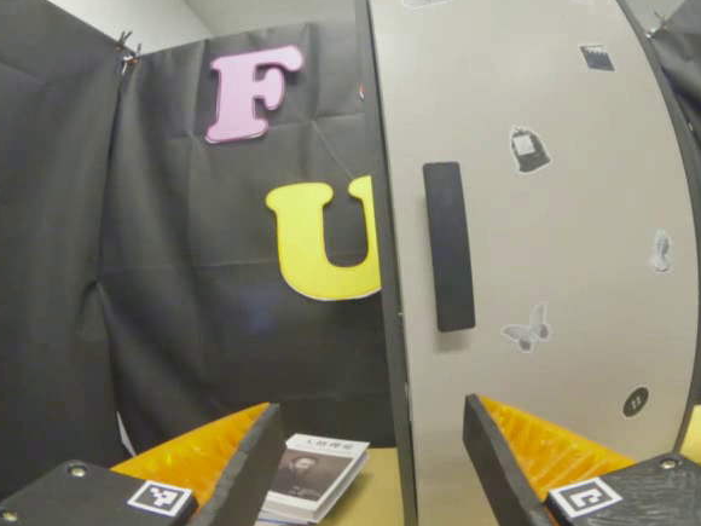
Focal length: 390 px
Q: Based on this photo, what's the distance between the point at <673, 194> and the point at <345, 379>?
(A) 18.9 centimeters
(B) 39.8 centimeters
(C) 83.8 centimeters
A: C
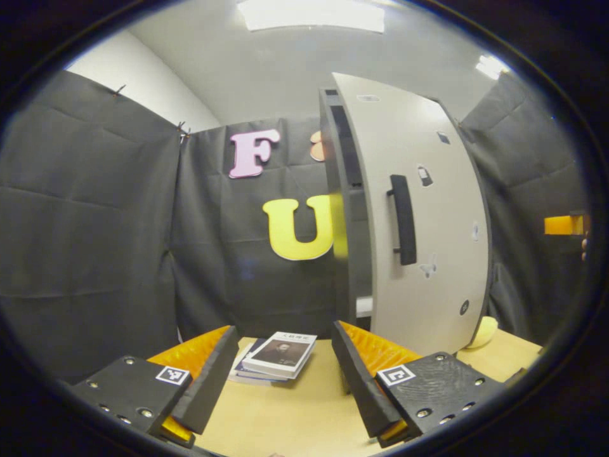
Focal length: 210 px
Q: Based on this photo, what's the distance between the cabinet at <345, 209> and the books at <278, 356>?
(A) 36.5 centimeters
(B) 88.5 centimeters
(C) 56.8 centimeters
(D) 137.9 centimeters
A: C
